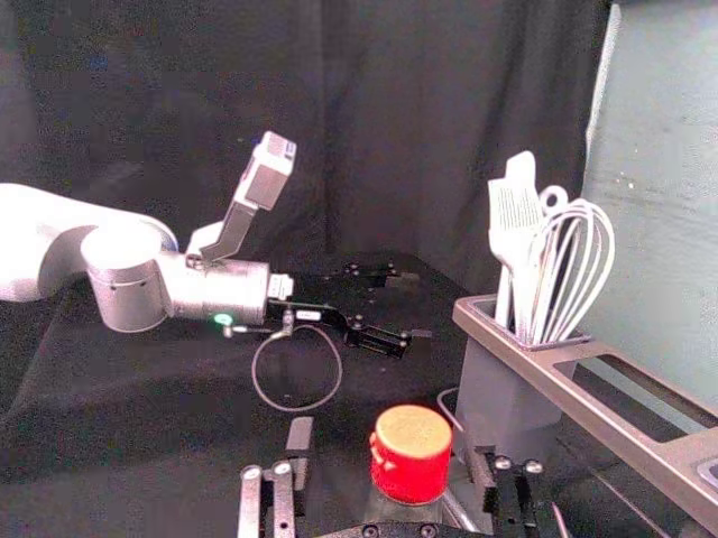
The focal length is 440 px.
The distance separating the surface at (688, 454) and the surface at (147, 276) is roughly 36.2 centimeters.
The distance separating the surface at (54, 340) and the surface at (138, 164) is roughly 32.9 centimeters.
The distance separating the surface at (223, 149) and the surface at (512, 359) is roughly 63.9 centimeters.
Relative to the camera, the surface at (54, 340) is deeper than the surface at (521, 244) by 25.2 centimeters.
Relative to the camera, the surface at (138, 164) sits at a depth of 72.0 centimeters.
The distance between the lens and the surface at (223, 149) is 74.5 centimeters.
The distance between the lens and the surface at (512, 359) is 25.0 centimeters.
